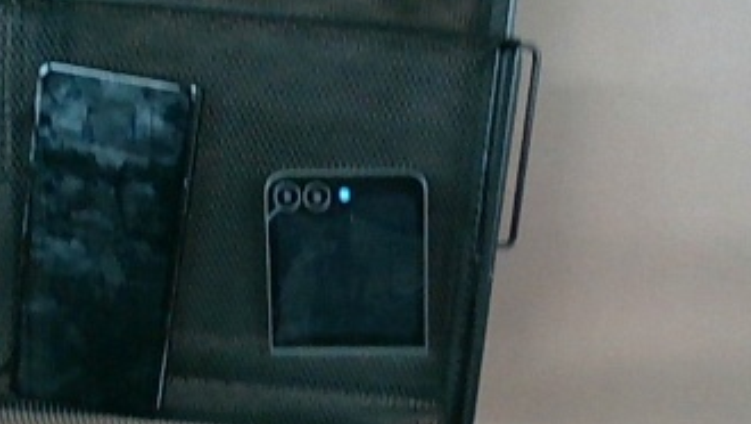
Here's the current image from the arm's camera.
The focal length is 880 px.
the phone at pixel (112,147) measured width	7 centimetres
